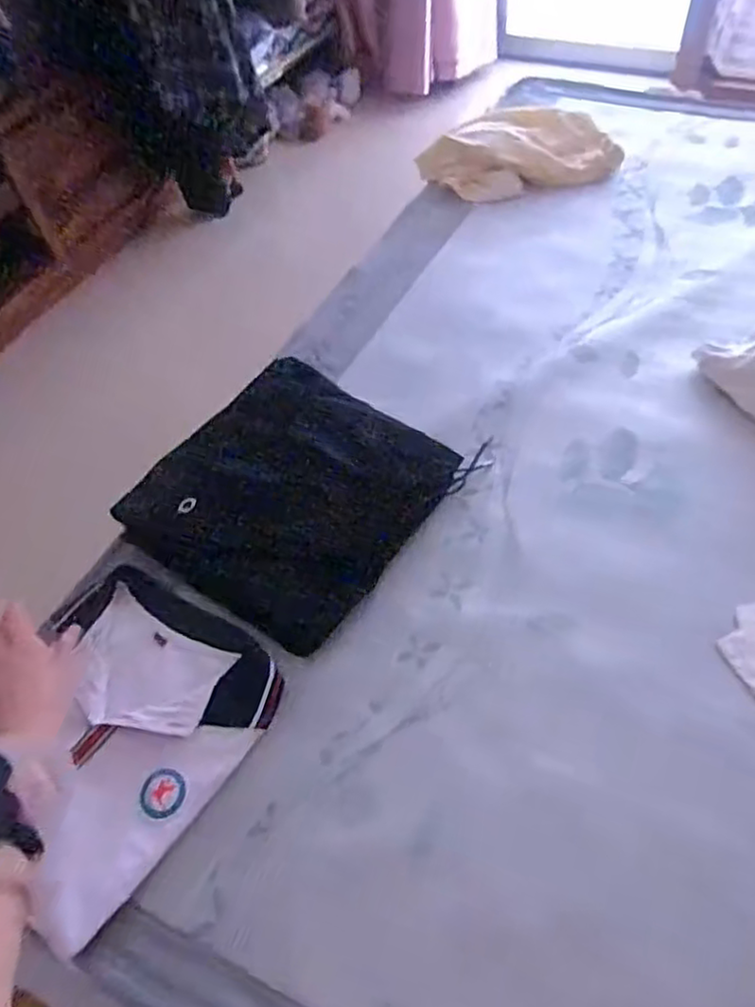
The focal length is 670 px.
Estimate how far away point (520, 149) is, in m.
1.22
